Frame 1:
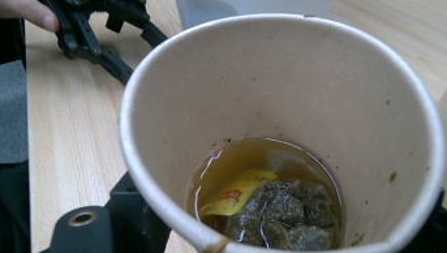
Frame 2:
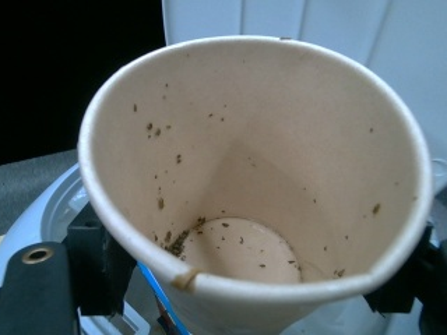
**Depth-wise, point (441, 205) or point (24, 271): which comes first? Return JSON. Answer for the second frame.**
{"answer": "point (24, 271)"}

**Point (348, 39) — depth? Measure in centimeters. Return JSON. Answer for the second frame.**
{"answer_cm": 13.7}

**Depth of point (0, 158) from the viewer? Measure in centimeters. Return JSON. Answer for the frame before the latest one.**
{"answer_cm": 115.0}

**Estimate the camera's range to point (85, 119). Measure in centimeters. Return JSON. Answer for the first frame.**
{"answer_cm": 29.2}

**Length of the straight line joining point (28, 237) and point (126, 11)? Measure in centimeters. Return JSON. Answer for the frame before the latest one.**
{"answer_cm": 26.4}

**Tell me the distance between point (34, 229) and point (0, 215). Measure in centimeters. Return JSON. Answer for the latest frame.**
{"answer_cm": 140.5}

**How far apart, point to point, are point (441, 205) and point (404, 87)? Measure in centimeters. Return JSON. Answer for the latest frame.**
{"answer_cm": 146.7}

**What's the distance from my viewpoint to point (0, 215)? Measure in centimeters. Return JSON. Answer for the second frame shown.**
{"answer_cm": 124.1}

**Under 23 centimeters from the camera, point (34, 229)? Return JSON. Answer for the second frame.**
{"answer": true}

